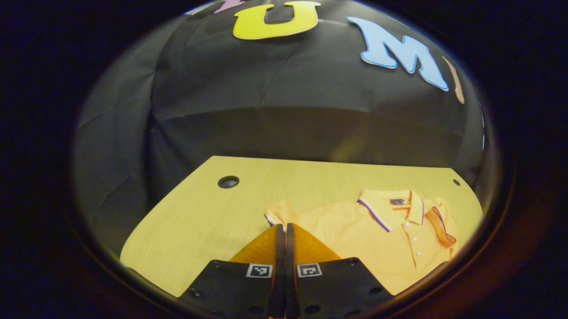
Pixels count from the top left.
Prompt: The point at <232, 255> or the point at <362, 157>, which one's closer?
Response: The point at <232, 255>

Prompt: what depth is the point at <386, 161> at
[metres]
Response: 0.396 m

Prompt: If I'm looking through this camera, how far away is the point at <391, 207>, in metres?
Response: 0.227 m

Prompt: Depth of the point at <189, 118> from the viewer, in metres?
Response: 0.431 m

